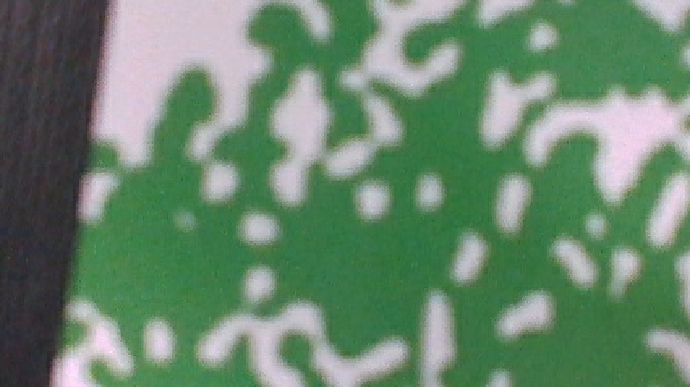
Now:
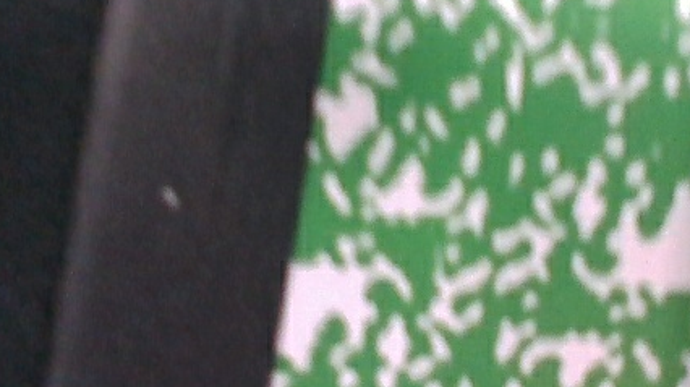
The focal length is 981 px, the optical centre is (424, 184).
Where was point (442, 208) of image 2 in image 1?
out of view
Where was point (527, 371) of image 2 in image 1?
[538, 159]
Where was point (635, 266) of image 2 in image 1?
out of view
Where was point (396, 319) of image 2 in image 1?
[304, 75]
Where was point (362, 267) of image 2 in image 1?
out of view
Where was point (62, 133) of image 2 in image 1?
out of view
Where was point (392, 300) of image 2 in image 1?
[298, 41]
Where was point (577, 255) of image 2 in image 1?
out of view
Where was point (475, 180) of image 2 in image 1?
out of view
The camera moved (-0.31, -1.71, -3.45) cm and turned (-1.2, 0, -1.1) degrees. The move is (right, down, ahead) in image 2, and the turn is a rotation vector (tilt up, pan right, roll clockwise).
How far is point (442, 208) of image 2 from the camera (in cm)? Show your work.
Same point in image 1: out of view, so can't triangulate
Depth ≈ 7.9 cm
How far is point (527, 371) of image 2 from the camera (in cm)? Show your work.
Same point in image 1: (538, 159)
Lens distortion: small
Corrected for the turn = (538, 159) rotated by (1.2, 0, 1.1) degrees = (539, 141)
Disparity in y = 141 - 371 = -230 px
Pixels from centre = 141 - 184 = -43 px
Depth = (focal length * move down - pixels from centre * move ahead) / disparity = (981 * (-1.71) - (-43) * (-3.45)) / (-230) = (-1677.51 - 148.35) / (-230) = -1825.86 / (-230) = 7.9 cm
